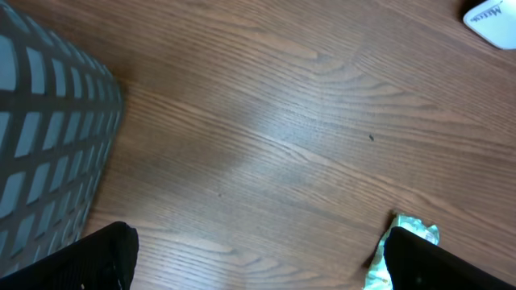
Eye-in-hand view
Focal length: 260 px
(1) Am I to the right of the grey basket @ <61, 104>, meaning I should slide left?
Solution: Yep.
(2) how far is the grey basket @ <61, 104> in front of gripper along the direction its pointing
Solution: That'd be 8.7 centimetres.
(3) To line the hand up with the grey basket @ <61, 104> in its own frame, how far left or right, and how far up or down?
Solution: Move 12.4 centimetres to the left and 2.4 centimetres up.
